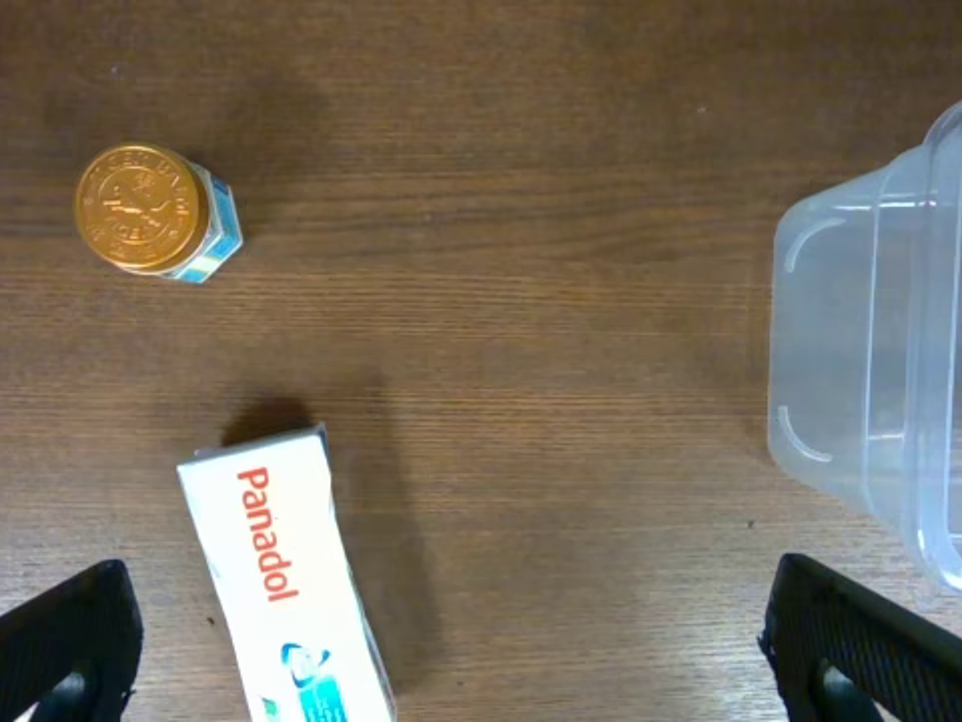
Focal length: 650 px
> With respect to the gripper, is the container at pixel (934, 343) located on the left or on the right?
right
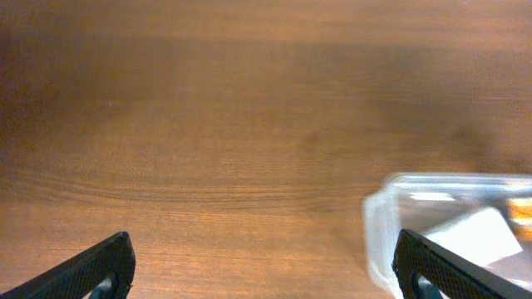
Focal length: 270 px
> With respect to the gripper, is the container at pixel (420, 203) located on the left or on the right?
right
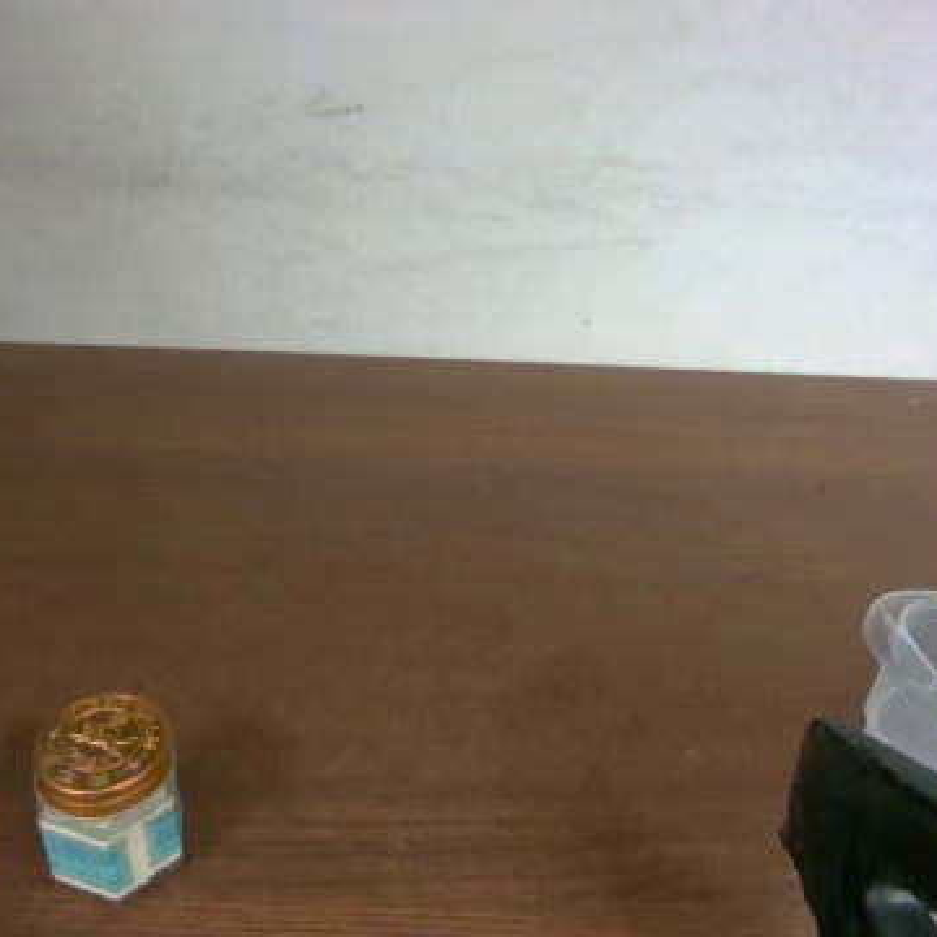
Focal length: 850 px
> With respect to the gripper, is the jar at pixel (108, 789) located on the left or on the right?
left
